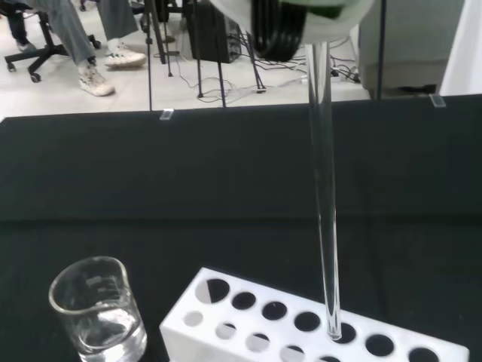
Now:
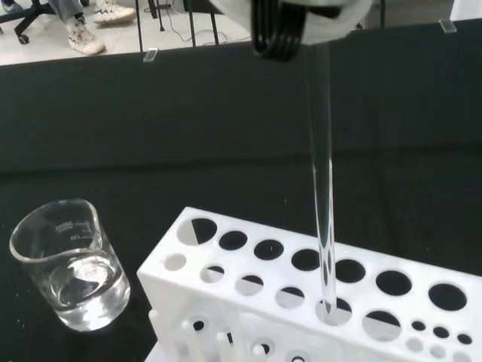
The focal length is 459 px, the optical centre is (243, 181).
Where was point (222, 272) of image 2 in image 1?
[234, 330]
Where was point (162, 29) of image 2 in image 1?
[170, 75]
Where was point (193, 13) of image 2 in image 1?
[201, 61]
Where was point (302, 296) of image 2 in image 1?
[303, 354]
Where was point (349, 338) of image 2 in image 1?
out of view
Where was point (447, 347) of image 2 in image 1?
out of view
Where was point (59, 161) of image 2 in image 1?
[82, 212]
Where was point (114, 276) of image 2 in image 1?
[135, 326]
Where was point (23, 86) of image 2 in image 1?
[48, 138]
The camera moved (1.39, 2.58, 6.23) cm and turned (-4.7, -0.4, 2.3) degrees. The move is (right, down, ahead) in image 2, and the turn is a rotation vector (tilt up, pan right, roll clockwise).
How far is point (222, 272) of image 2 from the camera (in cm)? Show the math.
In image 1: (234, 330)
Lens distortion: small
Corrected for the turn = (234, 330) rotated by (4.7, 0.4, -2.3) degrees = (242, 290)
Parallax in x = 242 - 222 = 20 px
Pixels from centre = 242 - 243 = -1 px
Depth = (focal length * move right - pixels from centre * move ahead) / parallax = (459 * 1.39 - (-1) * 6.23) / 20 = (638.01 - (-6.23)) / 20 = 644.24 / 20 = 32.2 cm
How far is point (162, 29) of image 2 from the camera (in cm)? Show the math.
In image 1: (170, 75)
Lens distortion: small
Corrected for the turn = (170, 75) rotated by (4.7, 0.4, -2.3) degrees = (167, 38)
Parallax in y = 38 - 29 = 9 px, too small to triangulate
Depth by eye ~ 287.1 cm
